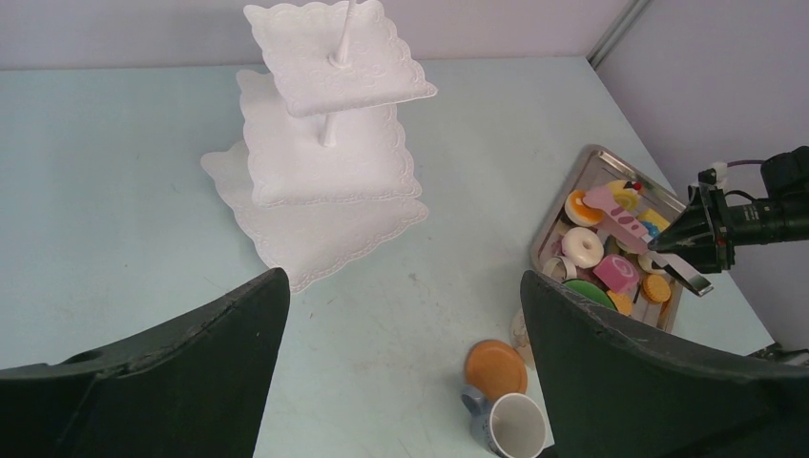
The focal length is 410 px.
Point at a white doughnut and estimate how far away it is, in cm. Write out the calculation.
Position in the image: (582, 248)
Edge pixels: (568, 232), (598, 262)
Apparent size = √((598 - 568)² + (262 - 232)²) = 42 px
Real size ≈ 6.7 cm
Distance = focal length × real size / apparent size = 410 × 6.7 / 42 = 65.4 cm
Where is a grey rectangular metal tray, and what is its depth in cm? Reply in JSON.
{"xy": [599, 167], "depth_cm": 80.0}
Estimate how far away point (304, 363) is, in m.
0.50
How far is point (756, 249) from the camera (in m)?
0.76
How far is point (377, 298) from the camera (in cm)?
56.4
